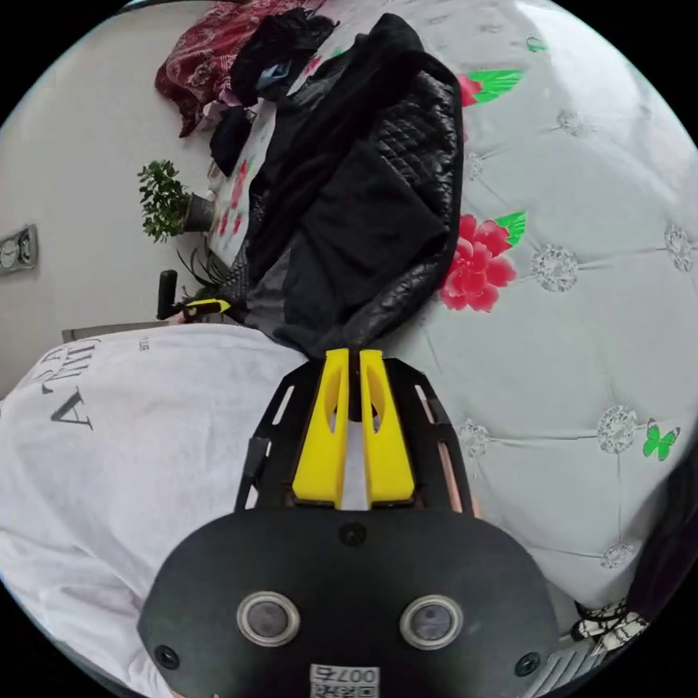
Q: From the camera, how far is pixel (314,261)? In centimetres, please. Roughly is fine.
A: Approximately 38 centimetres.
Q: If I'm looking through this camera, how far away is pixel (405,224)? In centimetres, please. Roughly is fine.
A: Depth: 24 centimetres.
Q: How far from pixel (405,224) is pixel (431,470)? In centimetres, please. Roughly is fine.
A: Just about 25 centimetres.
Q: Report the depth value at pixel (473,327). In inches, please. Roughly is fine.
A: 8 inches.
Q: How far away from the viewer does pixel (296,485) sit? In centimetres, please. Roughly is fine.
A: It's 6 centimetres away.
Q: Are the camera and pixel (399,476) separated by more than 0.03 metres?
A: Yes
